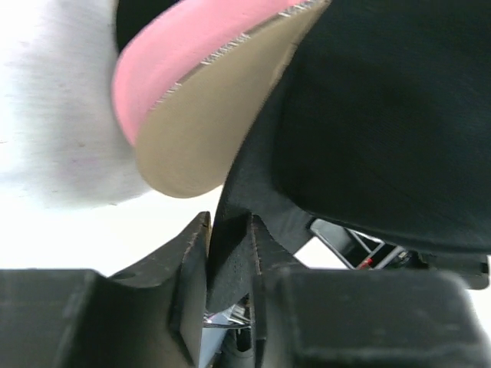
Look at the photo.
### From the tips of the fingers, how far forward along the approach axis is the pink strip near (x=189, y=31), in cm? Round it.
3 cm from the fingertips.

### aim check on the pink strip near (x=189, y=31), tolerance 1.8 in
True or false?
False

